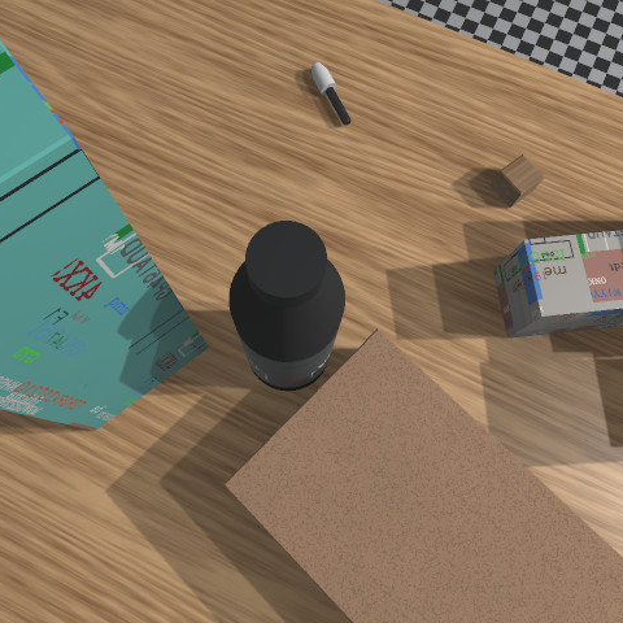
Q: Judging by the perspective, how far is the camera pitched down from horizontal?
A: About 74 deg.
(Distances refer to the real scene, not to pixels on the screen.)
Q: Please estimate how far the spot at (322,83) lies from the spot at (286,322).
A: About 24.0 cm.
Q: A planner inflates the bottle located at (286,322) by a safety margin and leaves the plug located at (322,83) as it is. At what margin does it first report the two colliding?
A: About 13.7 cm.
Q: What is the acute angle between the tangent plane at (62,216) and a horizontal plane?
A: About 90 deg.
